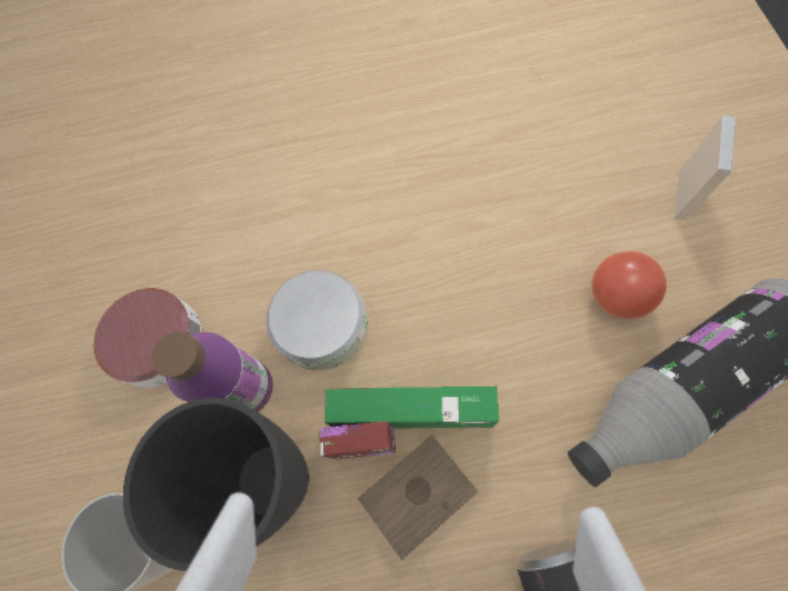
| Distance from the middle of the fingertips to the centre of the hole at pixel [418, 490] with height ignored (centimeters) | 1.0 |
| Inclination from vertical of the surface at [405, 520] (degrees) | 90 |
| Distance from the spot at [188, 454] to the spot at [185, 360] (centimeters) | 7.2 |
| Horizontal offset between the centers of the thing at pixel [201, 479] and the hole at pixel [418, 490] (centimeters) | 12.0 |
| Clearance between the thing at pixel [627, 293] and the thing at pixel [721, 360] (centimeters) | 2.9 |
